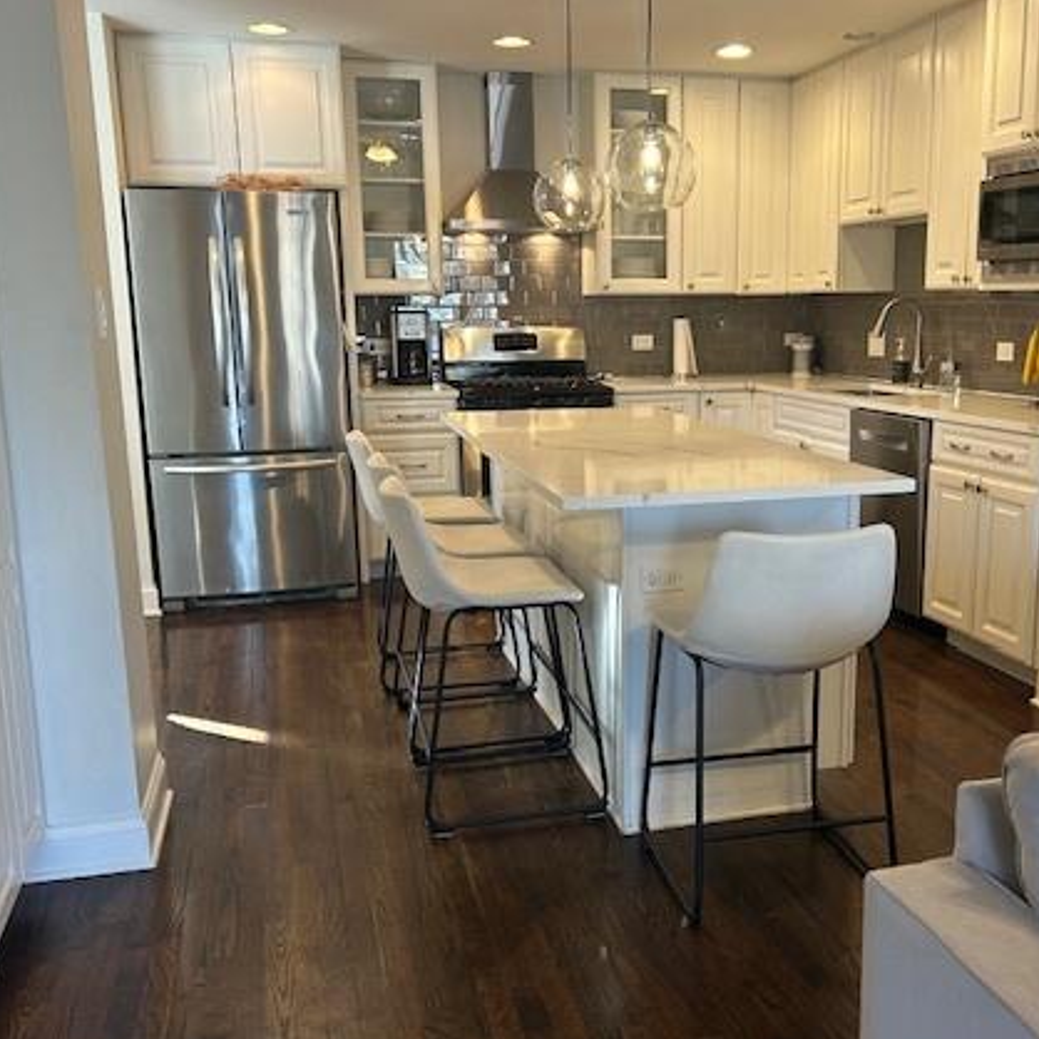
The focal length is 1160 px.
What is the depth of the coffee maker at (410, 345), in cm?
585.2
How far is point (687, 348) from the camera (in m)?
6.363
